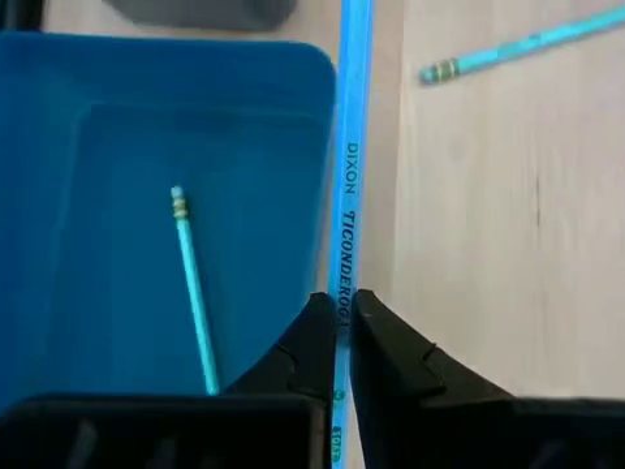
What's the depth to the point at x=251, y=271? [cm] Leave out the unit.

24.2

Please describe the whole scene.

A dark gripper is over a light wooden tabletop, with a blue pencil upright in the view between its fingers. To the left is a blue bin with a pencil inside it, and another pencil lies on the table at the upper right. Part of a grey object shows at the top edge.

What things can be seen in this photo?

There are three pencils, a blue bin, a dark gripper, part of a grey object and a light wooden surface.

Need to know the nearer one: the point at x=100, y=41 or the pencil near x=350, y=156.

pencil near x=350, y=156

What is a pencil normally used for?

Writing or drawing.

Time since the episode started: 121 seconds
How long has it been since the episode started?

121 seconds.

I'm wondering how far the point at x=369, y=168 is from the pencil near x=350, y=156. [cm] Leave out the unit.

14.8

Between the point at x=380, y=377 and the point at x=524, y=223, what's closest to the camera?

point at x=380, y=377

